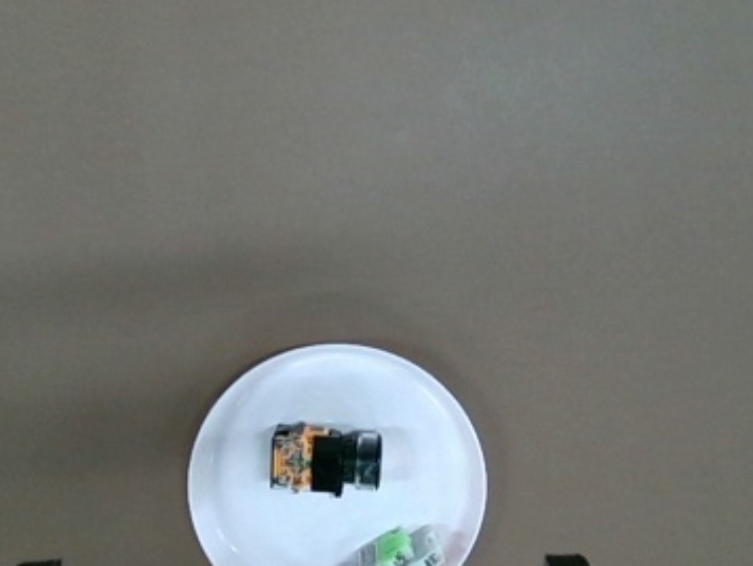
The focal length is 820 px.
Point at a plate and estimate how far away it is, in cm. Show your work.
Location: (275, 541)
Edges: (188, 486), (486, 486)
Span in pixels = 486 − 188 = 298 px
True span ≈ 18.5 cm
Depth = focal length × true span / span in pixels = 820 × 18.5 / 298 = 50.9 cm
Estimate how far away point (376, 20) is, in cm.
47.9
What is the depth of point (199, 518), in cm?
50.7
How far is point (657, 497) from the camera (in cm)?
52.0
